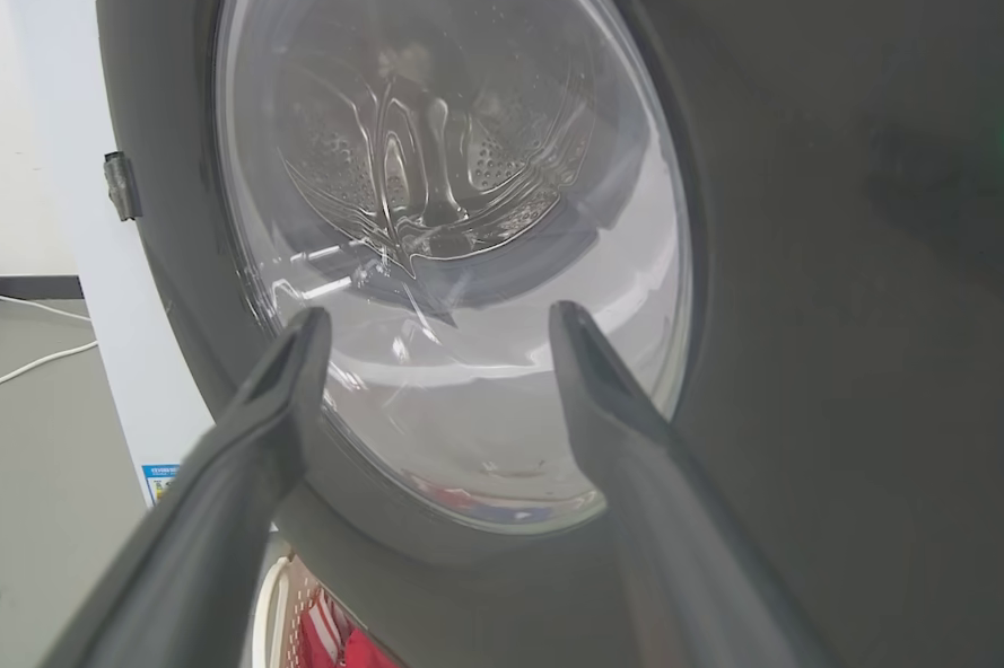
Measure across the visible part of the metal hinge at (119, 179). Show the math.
Physical span ≈ 4.6 cm
Opposite edges: (114, 153), (128, 218)
Apparent span = √((128 - 114)² + (218 - 153)²) = 66 px
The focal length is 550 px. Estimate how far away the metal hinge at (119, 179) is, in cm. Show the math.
Distance = focal length × physical span / apparent span = 550 × 4.6 / 66 = 38.3 cm
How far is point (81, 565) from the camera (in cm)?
61.2
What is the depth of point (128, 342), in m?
0.484
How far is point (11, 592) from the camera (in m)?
0.577
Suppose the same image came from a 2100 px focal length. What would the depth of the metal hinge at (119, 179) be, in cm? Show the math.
Distance = focal length × physical span / apparent span = 2100 × 4.6 / 66 = 146.4 cm
